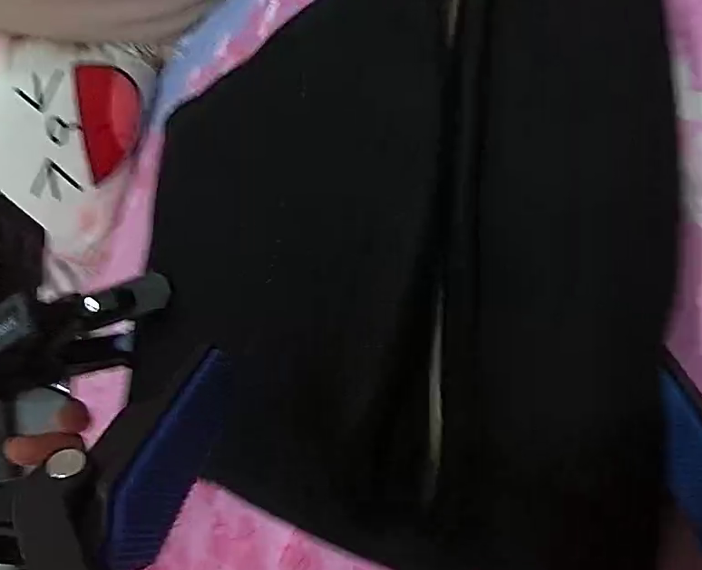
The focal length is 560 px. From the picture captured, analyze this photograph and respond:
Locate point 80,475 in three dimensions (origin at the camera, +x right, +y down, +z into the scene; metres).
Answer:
(-0.042, 0.031, 0.075)

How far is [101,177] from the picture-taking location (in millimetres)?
780

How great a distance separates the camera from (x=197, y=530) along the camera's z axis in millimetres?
272

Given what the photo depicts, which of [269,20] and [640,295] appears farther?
[269,20]

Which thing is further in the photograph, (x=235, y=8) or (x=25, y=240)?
(x=235, y=8)

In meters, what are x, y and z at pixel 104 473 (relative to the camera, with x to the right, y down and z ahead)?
(-0.039, 0.031, 0.077)

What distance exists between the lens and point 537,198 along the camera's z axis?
0.114 m

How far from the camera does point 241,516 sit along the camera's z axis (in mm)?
233

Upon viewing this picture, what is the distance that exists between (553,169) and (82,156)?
80.2cm

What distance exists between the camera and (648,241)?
0.098 meters

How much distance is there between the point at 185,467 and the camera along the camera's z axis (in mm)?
98

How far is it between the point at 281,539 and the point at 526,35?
0.195 meters

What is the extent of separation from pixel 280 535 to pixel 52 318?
133mm

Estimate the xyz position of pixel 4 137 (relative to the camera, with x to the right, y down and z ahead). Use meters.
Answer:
(-0.546, -0.196, 0.711)

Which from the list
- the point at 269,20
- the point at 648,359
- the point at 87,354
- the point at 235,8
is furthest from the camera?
the point at 235,8

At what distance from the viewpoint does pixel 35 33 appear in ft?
2.214

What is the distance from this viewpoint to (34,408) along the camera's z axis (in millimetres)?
270

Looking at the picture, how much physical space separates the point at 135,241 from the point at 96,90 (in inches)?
11.43

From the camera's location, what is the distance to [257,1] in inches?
18.73

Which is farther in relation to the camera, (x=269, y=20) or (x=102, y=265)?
(x=102, y=265)

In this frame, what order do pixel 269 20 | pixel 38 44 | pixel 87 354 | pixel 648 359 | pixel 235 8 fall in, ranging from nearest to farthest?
1. pixel 648 359
2. pixel 87 354
3. pixel 269 20
4. pixel 235 8
5. pixel 38 44

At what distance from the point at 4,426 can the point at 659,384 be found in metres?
0.312

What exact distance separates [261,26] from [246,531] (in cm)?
38.7
